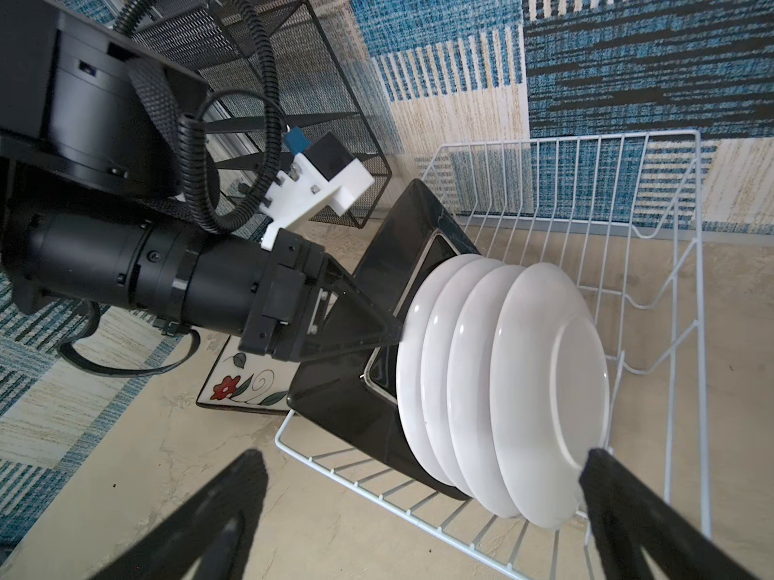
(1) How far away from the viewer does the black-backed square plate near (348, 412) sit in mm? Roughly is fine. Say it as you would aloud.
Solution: Two hundred thirty-four millimetres
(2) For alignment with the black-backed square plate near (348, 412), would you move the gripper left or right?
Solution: Left
